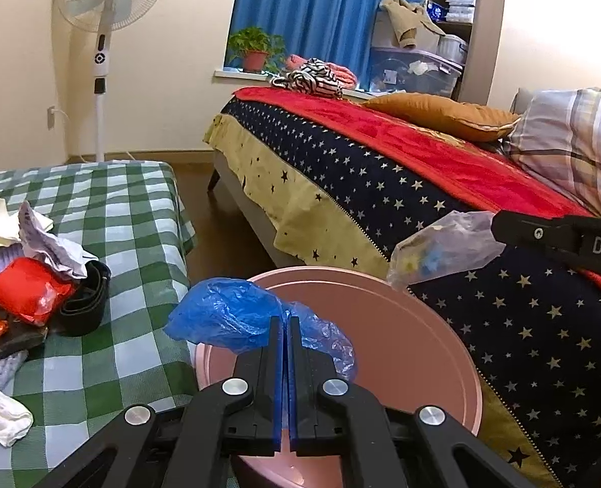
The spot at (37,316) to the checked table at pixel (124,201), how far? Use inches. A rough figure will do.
Roughly 9 in.
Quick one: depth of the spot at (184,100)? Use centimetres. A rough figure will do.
Roughly 135 cm.
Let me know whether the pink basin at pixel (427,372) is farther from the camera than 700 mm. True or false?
False.
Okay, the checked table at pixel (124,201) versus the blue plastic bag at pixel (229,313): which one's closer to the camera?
The blue plastic bag.
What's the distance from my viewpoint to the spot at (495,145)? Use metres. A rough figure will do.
Roughly 0.85 m.
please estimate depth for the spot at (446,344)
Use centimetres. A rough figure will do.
Roughly 28 cm.
